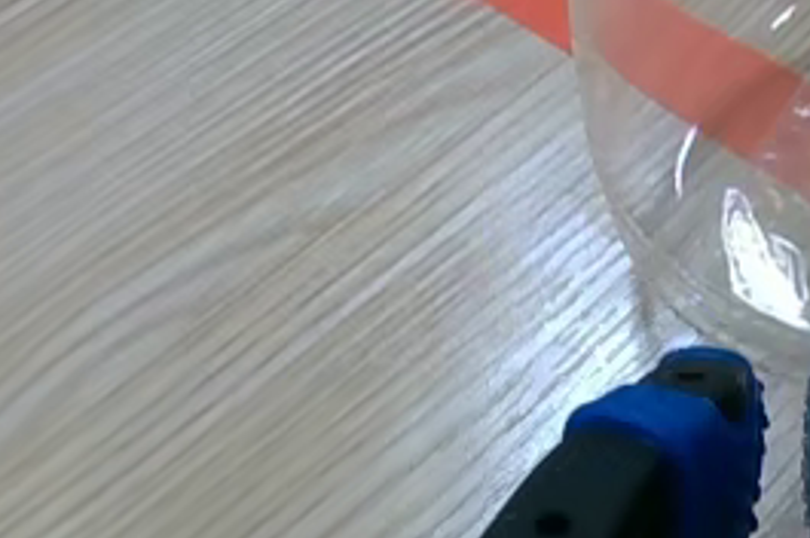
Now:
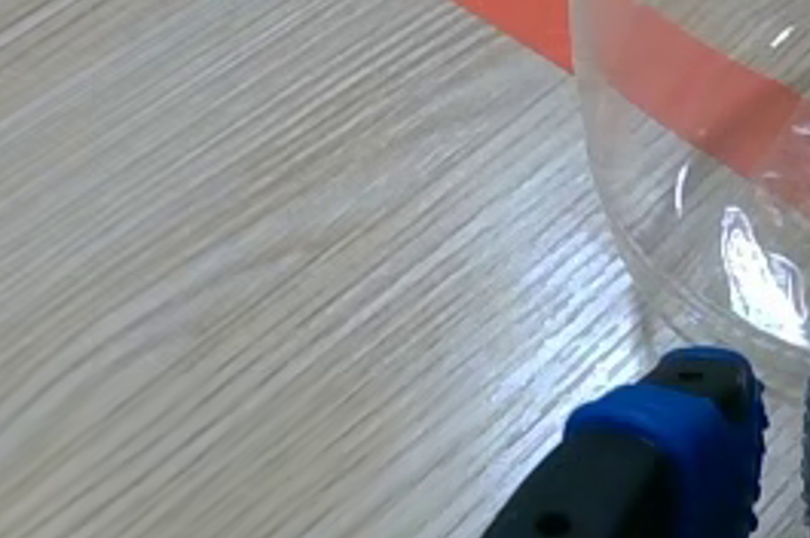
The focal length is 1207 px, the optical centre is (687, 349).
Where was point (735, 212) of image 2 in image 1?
[735, 194]
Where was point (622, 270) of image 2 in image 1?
[621, 252]
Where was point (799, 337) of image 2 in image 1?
[800, 320]
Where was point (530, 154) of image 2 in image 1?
[529, 136]
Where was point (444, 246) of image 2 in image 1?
[443, 228]
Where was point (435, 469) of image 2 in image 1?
[434, 452]
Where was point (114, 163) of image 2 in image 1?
[111, 145]
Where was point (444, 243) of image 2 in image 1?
[443, 225]
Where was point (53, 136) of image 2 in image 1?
[49, 117]
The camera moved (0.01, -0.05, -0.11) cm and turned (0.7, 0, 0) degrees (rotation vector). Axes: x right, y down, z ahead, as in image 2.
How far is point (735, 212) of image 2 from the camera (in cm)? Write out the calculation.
Same point in image 1: (735, 194)
Lens distortion: small
With the camera's turn undone = (735, 194) rotated by (-0.7, 0, 0) degrees = (735, 209)
Disparity in y = 209 - 212 = -3 px, too small to triangulate
Estimated depth ≈ 19.1 cm
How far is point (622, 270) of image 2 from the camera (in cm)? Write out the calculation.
Same point in image 1: (621, 252)
Lens distortion: small
With the camera's turn undone = (621, 252) rotated by (-0.7, 0, 0) degrees = (621, 267)
Disparity in y = 267 - 270 = -3 px, too small to triangulate
Estimated depth ≈ 18.9 cm
